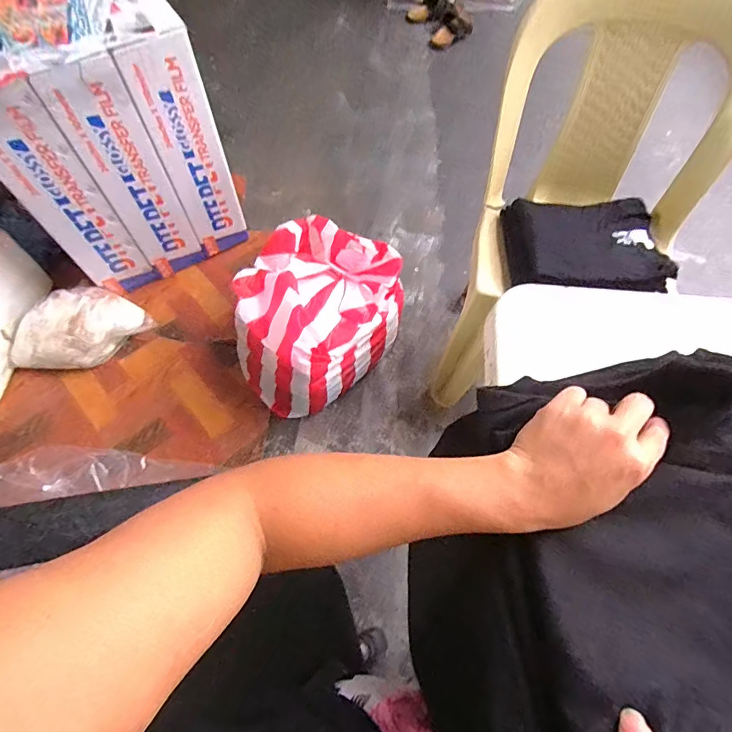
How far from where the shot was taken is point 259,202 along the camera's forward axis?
1585 mm

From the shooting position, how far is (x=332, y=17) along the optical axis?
6.951 feet

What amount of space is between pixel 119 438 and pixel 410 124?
1577 millimetres

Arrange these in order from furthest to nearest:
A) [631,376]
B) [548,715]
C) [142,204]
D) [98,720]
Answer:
[142,204]
[631,376]
[548,715]
[98,720]

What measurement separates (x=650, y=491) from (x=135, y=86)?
1.110 meters

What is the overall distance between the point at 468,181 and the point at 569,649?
5.249 feet

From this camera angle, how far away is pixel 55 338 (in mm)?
1201

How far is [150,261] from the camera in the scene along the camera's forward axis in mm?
1317

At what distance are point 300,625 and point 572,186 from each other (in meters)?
0.965

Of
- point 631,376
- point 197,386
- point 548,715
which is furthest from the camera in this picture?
point 197,386

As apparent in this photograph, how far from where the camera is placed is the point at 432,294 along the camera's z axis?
4.646 ft

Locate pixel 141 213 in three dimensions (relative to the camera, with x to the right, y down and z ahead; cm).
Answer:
(-60.2, -40.6, 116.2)

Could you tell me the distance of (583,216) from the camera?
34.61 inches

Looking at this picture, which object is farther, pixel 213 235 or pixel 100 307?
pixel 213 235

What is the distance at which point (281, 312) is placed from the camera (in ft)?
3.347

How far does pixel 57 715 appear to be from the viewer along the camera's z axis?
156 millimetres

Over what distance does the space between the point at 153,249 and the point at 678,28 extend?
4.275 ft

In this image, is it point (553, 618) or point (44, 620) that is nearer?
point (44, 620)

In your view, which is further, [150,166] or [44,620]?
[150,166]

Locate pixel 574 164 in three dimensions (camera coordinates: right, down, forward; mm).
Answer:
(436, -419, 908)

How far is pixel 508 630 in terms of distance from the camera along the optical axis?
1.081ft

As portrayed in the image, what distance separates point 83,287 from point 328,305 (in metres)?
0.792

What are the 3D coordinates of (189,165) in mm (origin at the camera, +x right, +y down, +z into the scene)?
(-454, -516, 1117)
